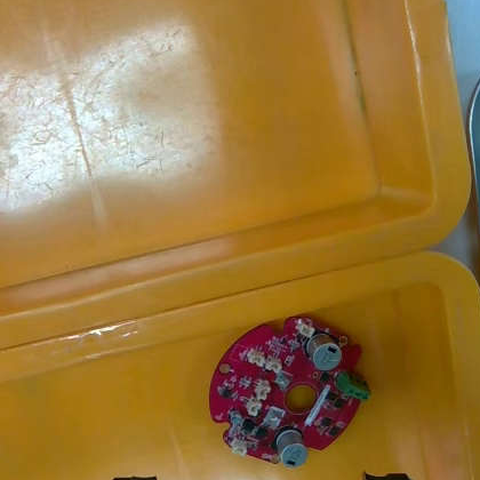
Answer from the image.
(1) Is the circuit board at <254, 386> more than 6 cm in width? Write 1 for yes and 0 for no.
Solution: 1
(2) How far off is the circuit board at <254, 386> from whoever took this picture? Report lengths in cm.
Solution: About 26 cm
